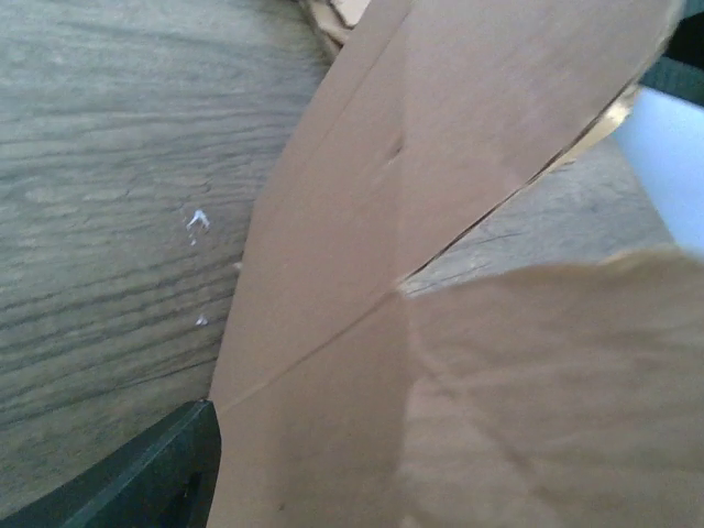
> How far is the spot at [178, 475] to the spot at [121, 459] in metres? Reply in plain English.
0.012 meters
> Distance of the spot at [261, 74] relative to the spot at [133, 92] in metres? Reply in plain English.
Around 0.098 meters.
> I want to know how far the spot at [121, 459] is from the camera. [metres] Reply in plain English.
Around 0.065 meters.
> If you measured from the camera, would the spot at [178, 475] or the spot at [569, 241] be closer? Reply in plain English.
Should be the spot at [178, 475].
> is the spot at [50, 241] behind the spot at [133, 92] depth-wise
No
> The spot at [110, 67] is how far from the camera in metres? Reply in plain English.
Close to 0.266 meters.
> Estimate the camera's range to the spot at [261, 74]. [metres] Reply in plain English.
0.328 meters, roughly.
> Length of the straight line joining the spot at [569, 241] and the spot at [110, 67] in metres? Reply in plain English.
I get 0.429 meters.
